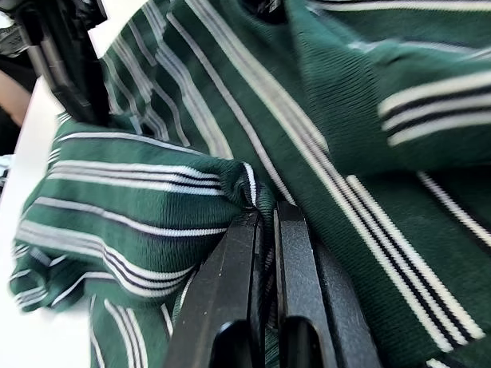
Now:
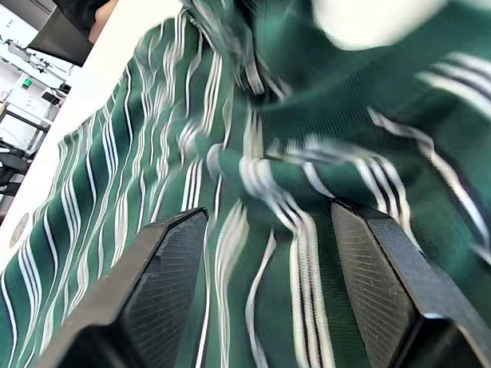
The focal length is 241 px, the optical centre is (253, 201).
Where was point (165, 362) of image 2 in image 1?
on the gripper
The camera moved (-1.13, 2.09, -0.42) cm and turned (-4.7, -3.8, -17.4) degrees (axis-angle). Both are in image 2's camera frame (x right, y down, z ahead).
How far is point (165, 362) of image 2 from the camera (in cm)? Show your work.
In image 1: it moves with the camera, so can't triangulate
Depth by eye ≈ 6.4 cm
